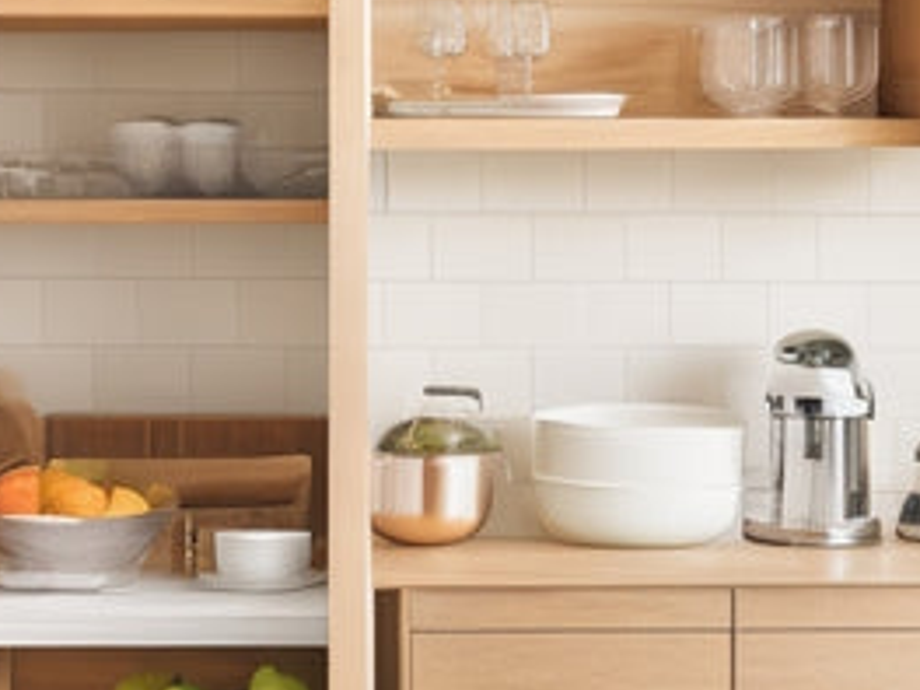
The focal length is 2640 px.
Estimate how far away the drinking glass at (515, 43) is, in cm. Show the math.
Endpoints: (518, 1), (518, 98)
Physical size ≈ 15.9 cm
Apparent size = 98 − 1 = 97 px
Depth = focal length × physical size / apparent size = 2640 × 15.9 / 97 = 432.7 cm
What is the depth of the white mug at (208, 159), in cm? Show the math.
Endpoints: (208, 120), (208, 197)
Physical size ≈ 12.5 cm
Apparent size = 197 − 120 = 77 px
Depth = focal length × physical size / apparent size = 2640 × 12.5 / 77 = 428.6 cm
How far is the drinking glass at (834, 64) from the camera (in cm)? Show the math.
Endpoints: (839, 12), (839, 116)
Physical size ≈ 17.0 cm
Apparent size = 116 − 12 = 104 px
Depth = focal length × physical size / apparent size = 2640 × 17.0 / 104 = 431.5 cm
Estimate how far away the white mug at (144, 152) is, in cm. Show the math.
Endpoints: (144, 118), (144, 195)
Physical size ≈ 12.4 cm
Apparent size = 195 − 118 = 77 px
Depth = focal length × physical size / apparent size = 2640 × 12.4 / 77 = 425.1 cm
